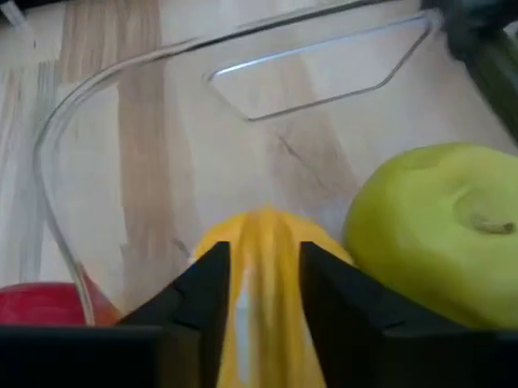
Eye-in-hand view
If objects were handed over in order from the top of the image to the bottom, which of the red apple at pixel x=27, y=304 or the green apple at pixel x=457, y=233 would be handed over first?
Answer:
the green apple
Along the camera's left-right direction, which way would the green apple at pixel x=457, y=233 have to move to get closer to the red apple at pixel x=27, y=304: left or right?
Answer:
left
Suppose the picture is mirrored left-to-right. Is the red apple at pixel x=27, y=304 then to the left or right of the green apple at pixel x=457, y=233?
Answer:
right
